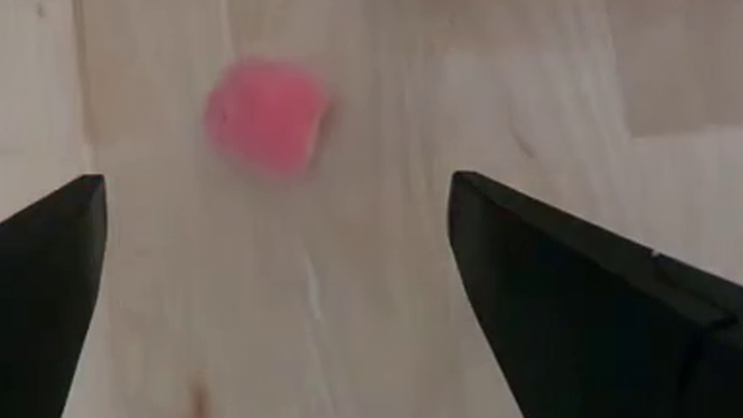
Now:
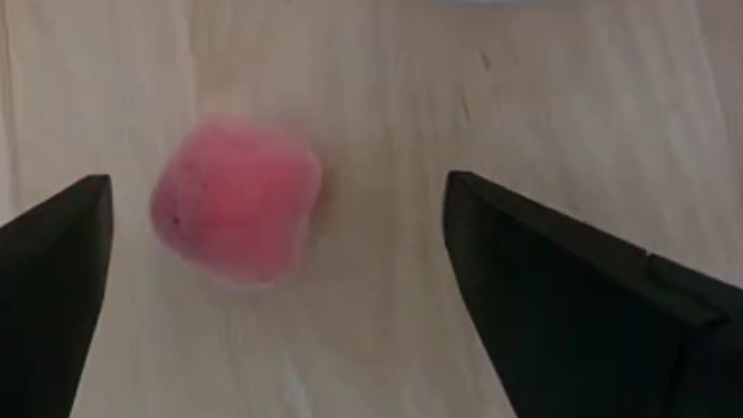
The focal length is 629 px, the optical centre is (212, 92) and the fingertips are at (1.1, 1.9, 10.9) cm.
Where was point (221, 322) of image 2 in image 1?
[251, 203]
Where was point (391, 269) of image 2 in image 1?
[379, 174]
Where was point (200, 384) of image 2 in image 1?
[234, 252]
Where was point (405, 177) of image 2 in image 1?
[390, 105]
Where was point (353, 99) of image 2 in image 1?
[352, 47]
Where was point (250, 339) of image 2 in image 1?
[273, 216]
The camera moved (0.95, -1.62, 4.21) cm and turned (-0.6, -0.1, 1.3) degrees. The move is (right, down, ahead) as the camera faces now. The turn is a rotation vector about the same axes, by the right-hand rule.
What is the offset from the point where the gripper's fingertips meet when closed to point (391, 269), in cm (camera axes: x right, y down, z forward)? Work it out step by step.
Same point in image 1: (379, 174)
Lens distortion: small
With the camera's turn undone = (379, 174) rotated by (0.6, 0.1, -1.3) degrees = (382, 164)
Shift in y = 164 - 269 = -105 px
Pixels from centre = 164 - 92 = 72 px
Depth = (focal length × move down - pixels from centre × move ahead) / shift = (629 × (-1.62) - 72 × 4.21) / (-105) = (-1018.98 - 303.12) / (-105) = -1322.1 / (-105) = 12.6 cm
Right of the camera = (x - centre x) × depth / focal length = (391 - 212) × 12.6 / 629 = 3.6 cm
Down from the camera = (y - centre y) × depth / focal length = (269 - 92) × 12.6 / 629 = 3.5 cm
Offset = (right, down, depth) - fingertips = (3.6, 3.5, 12.6) - (1.1, 1.9, 10.9) = (2.5, 1.6, 1.7) cm
Between the fingers? no
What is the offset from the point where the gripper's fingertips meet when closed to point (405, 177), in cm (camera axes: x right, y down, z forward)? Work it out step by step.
Same point in image 1: (390, 105)
Lens distortion: small
With the camera's turn undone = (390, 105) rotated by (0.6, 0.1, -1.3) degrees = (391, 94)
Shift in y = 94 - 177 = -83 px
Pixels from centre = 94 - 92 = 2 px
Depth = (focal length × move down - pixels from centre × move ahead) / shift = (629 × (-1.62) - 2 × 4.21) / (-83) = (-1018.98 - 8.42) / (-83) = -1027.4 / (-83) = 12.4 cm
Right of the camera = (x - centre x) × depth / focal length = (405 - 212) × 12.4 / 629 = 3.8 cm
Down from the camera = (y - centre y) × depth / focal length = (177 - 92) × 12.4 / 629 = 1.7 cm
Offset = (right, down, depth) - fingertips = (3.8, 1.7, 12.4) - (1.1, 1.9, 10.9) = (2.7, -0.2, 1.5) cm
Between the fingers? maybe
